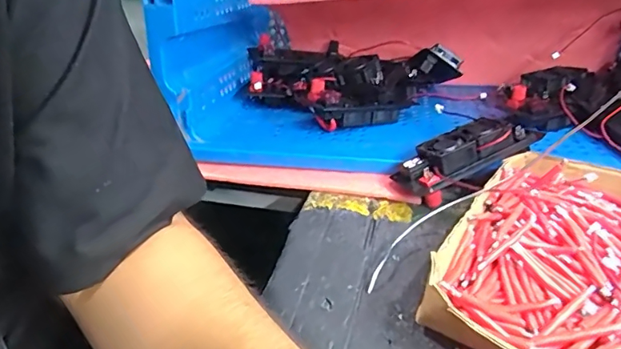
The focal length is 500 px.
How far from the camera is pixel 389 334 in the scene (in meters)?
0.313

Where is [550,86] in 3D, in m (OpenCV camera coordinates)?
(0.282, -0.104, 0.592)

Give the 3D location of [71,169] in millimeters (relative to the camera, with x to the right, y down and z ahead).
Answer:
(-122, -3, 258)

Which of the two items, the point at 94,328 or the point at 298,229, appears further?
the point at 298,229

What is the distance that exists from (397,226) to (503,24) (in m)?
0.409

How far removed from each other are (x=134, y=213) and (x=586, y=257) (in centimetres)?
28.3

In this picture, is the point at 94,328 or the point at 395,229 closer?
the point at 94,328

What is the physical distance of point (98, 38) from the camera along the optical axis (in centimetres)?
25.0

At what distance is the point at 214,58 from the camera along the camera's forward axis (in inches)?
24.13

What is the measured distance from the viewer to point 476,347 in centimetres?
29.0

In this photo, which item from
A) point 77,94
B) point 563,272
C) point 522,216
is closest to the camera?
point 77,94

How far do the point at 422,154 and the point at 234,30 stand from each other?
0.355 metres

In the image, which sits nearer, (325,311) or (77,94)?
(77,94)

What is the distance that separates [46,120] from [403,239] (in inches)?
10.41

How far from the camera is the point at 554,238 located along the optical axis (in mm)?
340

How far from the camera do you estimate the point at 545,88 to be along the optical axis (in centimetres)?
57.6

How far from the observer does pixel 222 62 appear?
62.7cm

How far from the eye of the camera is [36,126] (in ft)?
0.785

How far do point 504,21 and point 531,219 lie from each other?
1.355 ft

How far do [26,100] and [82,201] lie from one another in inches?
2.37

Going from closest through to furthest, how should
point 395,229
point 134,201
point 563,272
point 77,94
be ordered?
point 77,94 → point 134,201 → point 563,272 → point 395,229

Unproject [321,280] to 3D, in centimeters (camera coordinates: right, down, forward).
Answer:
(0.8, 7.6, 36.3)

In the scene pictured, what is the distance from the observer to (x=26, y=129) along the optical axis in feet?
0.775
